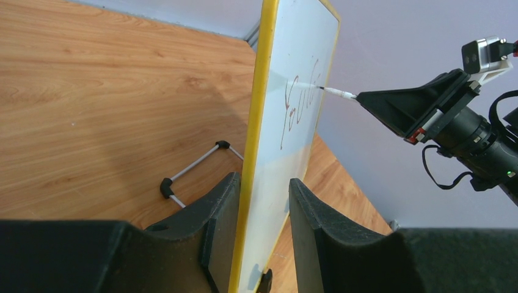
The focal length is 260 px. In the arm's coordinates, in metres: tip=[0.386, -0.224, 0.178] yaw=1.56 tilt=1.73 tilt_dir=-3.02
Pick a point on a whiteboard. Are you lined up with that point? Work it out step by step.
Whiteboard: at (299, 21)
Spot straight below the gripper: (257, 185)
Offset right in the picture: about -0.029 m (measured in the arm's xy plane; from this camera angle, the point appears right of the landing spot)
Offset up in the picture: about 0.060 m
Picture right, in the arm's axes = (cos(yaw), sin(yaw)) = (cos(1.56), sin(1.56)) = (0.011, 1.000)
Picture up, in the arm's axes = (-sin(yaw), cos(yaw)) = (-1.000, 0.011)
Move = offset right * picture right + offset up * picture up = -0.029 * (0.011, 1.000) + 0.060 * (-1.000, 0.011) = (-0.060, -0.028) m
Target = tip + move = (0.386, -0.224) + (-0.060, -0.028) = (0.326, -0.252) m
Distance to move = sqrt((-0.060)^2 + (-0.028)^2) = 0.066 m
Lined up (within 0.02 m)? 0.066 >= 0.02, so no
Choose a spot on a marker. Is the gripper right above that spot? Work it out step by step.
Marker: at (346, 94)
Spot straight below the gripper: (257, 185)
Offset right in the picture: about 0.123 m
Offset up in the picture: about 0.225 m
Picture right, in the arm's axes = (cos(yaw), sin(yaw)) = (cos(1.56), sin(1.56)) = (0.011, 1.000)
Picture up, in the arm's axes = (-sin(yaw), cos(yaw)) = (-1.000, 0.011)
Move = offset right * picture right + offset up * picture up = 0.123 * (0.011, 1.000) + 0.225 * (-1.000, 0.011) = (-0.224, 0.125) m
Target = tip + move = (0.386, -0.224) + (-0.224, 0.125) = (0.162, -0.099) m
Distance to move = sqrt((-0.224)^2 + 0.125^2) = 0.257 m
Lined up (within 0.02 m)? 0.257 >= 0.02, so no
